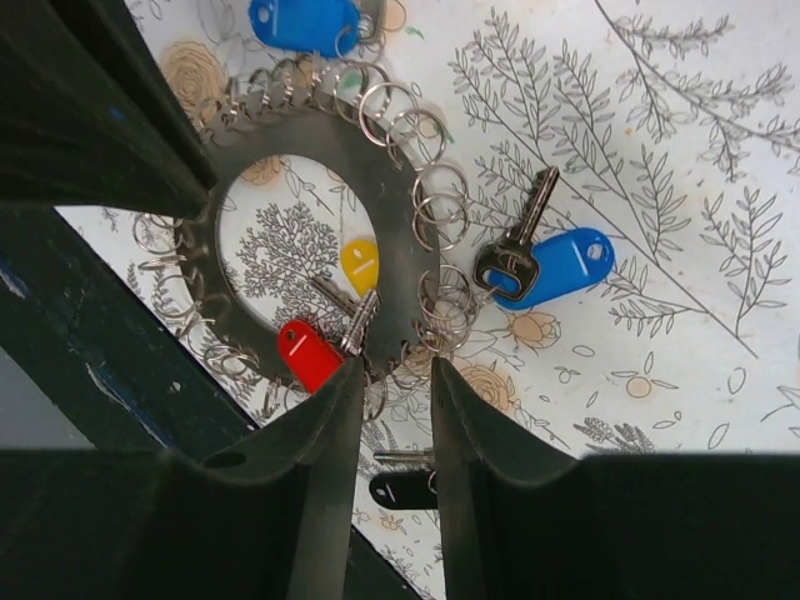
Q1. Which way should I jog the tool to line it up with the yellow tag seen at column 359, row 255, left or right?
A. right B. left
A1. B

Q2. Camera view: the blue-headed key seen at column 301, row 25 left or right of the gripper?
A. left B. right
A2. A

Q3. what's the forward distance to the blue-headed key seen at column 301, row 25 from the fingertips along the gripper's pointing direction
A. 67 mm B. 233 mm C. 125 mm D. 433 mm
A3. C

Q4. I need the distance between the fingertips and the brass key seen at column 506, row 255.
A. 254 mm B. 71 mm C. 135 mm D. 38 mm
A4. B

Q5. I'm aiming for the red-tagged key seen at column 313, row 359: left or right from here?
A. right B. left
A5. B

